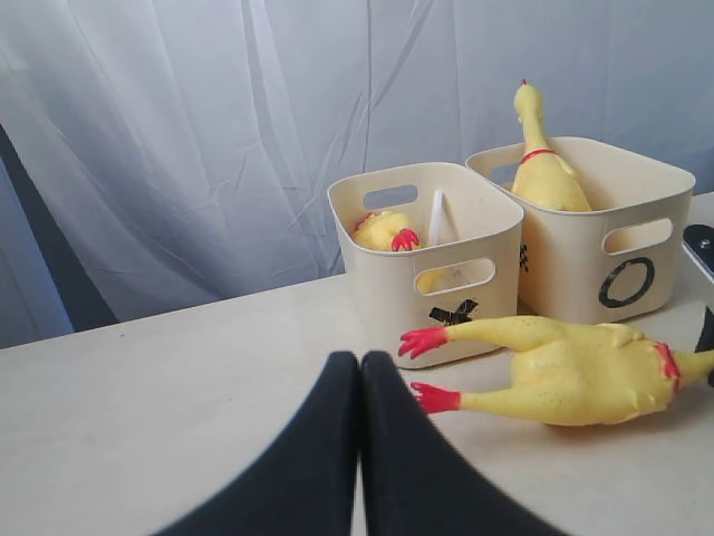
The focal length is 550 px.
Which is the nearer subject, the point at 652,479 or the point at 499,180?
the point at 652,479

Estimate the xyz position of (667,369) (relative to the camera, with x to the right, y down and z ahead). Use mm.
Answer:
(240, 97, 426)

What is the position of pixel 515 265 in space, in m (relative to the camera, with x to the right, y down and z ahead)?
(0.158, 0.022, 0.542)

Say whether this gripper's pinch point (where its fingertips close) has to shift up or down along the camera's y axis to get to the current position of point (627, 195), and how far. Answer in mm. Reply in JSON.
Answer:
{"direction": "up", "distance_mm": 89}

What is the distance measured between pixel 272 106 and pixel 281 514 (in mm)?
796

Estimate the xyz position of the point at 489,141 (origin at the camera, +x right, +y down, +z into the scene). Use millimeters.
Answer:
(221, -168, 909)

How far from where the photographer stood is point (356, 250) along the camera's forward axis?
531 millimetres

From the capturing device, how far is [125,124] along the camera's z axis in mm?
822

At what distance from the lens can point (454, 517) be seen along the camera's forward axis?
0.202 ft

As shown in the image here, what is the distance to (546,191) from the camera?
2.049 feet

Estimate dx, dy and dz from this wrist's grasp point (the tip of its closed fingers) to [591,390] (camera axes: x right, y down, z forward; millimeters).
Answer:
(179, 80, 303)

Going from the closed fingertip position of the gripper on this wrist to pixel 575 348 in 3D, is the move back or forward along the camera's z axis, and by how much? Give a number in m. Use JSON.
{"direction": "forward", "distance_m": 0.331}

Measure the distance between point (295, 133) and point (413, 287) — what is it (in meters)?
0.413

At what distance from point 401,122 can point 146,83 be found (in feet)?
1.236

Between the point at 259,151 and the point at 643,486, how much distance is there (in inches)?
25.55

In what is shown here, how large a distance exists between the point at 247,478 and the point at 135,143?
0.849 meters

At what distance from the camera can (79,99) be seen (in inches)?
31.70

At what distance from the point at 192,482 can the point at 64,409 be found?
0.675 ft

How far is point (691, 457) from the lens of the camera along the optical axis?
434 millimetres

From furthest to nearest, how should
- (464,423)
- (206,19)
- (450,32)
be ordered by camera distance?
1. (450,32)
2. (206,19)
3. (464,423)

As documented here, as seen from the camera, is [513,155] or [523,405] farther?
[513,155]

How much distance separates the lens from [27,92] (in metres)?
0.806

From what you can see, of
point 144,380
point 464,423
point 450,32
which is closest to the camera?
point 464,423

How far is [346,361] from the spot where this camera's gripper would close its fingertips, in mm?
13

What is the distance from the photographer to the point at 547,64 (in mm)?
870

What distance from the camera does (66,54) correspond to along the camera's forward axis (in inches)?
30.25

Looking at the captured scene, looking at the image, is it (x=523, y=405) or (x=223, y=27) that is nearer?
(x=523, y=405)
